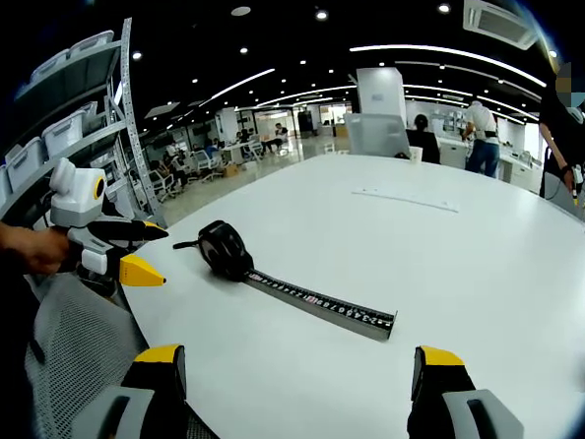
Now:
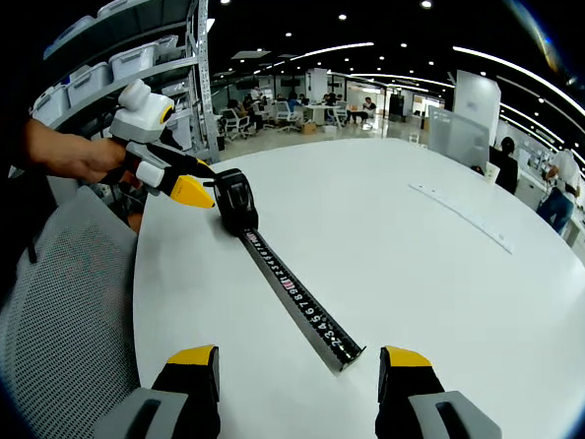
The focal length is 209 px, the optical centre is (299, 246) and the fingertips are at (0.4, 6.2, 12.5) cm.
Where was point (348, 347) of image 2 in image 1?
[384, 319]
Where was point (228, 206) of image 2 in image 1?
[226, 255]
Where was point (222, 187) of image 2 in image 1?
[214, 240]
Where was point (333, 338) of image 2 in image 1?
[370, 319]
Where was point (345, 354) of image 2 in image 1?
[385, 325]
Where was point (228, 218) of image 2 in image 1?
[226, 266]
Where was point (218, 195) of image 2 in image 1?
[209, 249]
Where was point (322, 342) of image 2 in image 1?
[363, 325]
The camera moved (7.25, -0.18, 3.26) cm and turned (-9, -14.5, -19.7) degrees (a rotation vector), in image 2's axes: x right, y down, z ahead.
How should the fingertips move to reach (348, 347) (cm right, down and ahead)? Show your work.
In image 1: (384, 319)
Lens distortion: large, but it has little effect on this depth
With the camera's turn undone = (384, 319) rotated by (9, 14.5, 19.7) degrees = (418, 326)
Parallax in x = 418 - 348 = 70 px
Pixels from centre = 418 - 299 = 119 px
Depth = (focal length * move right - pixels from centre * move ahead) / parallax = (209 * 7.25 - 119 * 3.26) / 70 = (1515.25 - 387.94) / 70 = 1127.31 / 70 = 16.1 cm
Right of the camera ≈ 4.2 cm
Down from the camera ≈ 8.7 cm
From the fingertips = (right, down, depth) - fingertips = (4.2, 8.7, 16.1) - (0.4, 6.2, 12.5) = (3.8, 2.5, 3.6) cm
If I closed now, would that point be between the fingertips? no
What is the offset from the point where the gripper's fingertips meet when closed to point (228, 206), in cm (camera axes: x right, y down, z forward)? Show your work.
In image 1: (226, 255)
Lens distortion: small
With the camera's turn undone = (226, 255) rotated by (9, 14.5, 19.7) degrees = (287, 208)
Parallax in x = 287 - 228 = 59 px
Pixels from centre = 287 - 299 = -12 px
Depth = (focal length * move right - pixels from centre * move ahead) / parallax = (209 * 7.25 - (-12) * 3.26) / 59 = (1515.25 - (-39.12)) / 59 = 1554.37 / 59 = 26.3 cm
Right of the camera ≈ -9.4 cm
Down from the camera ≈ -5.4 cm
From the fingertips = (right, down, depth) - fingertips = (-9.4, -5.4, 26.3) - (0.4, 6.2, 12.5) = (-9.8, -11.6, 13.8) cm
If I closed now, would that point be between the fingertips? no
